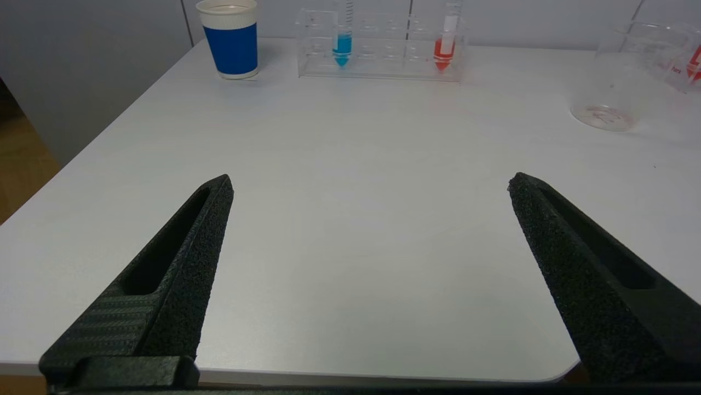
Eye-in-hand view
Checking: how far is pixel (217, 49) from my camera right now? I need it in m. 0.480 meters
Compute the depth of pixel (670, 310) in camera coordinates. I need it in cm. 6.9 centimeters
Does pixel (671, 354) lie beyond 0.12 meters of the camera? nope
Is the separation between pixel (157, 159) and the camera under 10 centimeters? nope
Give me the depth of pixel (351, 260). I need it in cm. 27.0 centimeters
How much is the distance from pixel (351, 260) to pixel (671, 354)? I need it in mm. 216 millimeters
